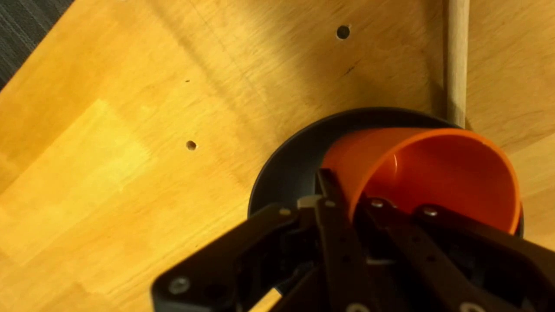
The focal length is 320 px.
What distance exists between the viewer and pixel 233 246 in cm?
10.0

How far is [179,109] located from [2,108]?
0.191 metres

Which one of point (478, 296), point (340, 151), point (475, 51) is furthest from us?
point (475, 51)

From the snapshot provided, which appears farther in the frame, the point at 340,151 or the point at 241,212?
the point at 241,212

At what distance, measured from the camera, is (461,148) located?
0.161 m

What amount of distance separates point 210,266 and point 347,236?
0.042 meters

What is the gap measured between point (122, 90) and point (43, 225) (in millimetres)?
205

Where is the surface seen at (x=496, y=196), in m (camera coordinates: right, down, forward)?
(0.102, 0.018, 0.149)

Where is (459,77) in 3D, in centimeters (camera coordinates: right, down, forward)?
(12.1, -5.3, 21.3)

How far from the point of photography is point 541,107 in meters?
0.221

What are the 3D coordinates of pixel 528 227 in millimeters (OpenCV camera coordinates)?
(197, 55, 251)

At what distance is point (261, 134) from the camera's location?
0.884ft

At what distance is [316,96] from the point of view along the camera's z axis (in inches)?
9.82

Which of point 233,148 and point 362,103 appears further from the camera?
point 233,148

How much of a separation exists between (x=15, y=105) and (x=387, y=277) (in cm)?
37.2

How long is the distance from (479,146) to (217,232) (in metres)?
0.243

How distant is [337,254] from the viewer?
90 millimetres

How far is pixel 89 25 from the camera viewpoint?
26.6 cm

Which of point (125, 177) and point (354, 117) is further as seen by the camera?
point (125, 177)

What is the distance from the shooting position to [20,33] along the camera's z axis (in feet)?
4.124

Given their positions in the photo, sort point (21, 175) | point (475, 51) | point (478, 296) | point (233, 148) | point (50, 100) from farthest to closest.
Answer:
point (21, 175) → point (50, 100) → point (233, 148) → point (475, 51) → point (478, 296)

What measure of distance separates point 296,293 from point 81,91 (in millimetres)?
292

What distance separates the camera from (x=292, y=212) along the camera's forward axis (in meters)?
0.120
